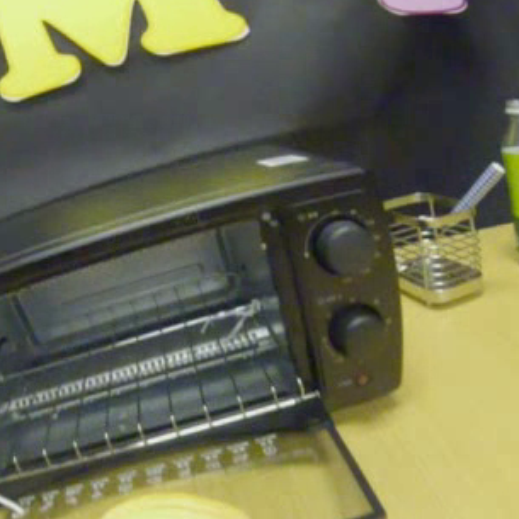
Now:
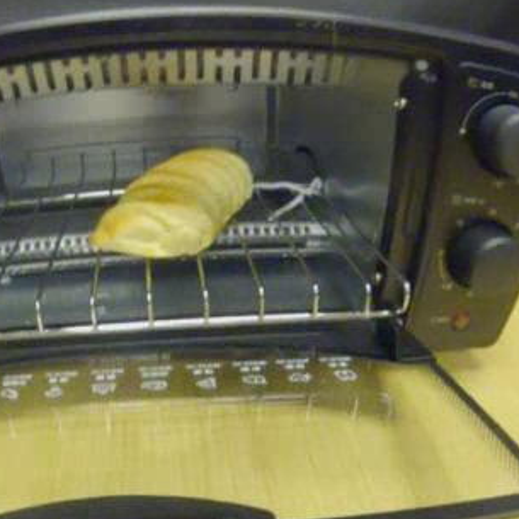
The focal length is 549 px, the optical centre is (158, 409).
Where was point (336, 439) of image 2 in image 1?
[288, 484]
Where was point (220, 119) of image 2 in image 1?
[177, 259]
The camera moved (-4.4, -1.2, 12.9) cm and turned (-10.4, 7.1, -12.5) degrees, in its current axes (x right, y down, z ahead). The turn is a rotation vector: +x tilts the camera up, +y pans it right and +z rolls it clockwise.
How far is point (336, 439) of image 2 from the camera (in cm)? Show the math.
Same point in image 1: (288, 484)
Lens distortion: too large to triangulate
Estimated depth ≈ 23.7 cm
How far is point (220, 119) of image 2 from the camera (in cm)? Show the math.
Same point in image 1: (177, 259)
Lens distortion: too large to triangulate
Estimated depth ≈ 37.2 cm
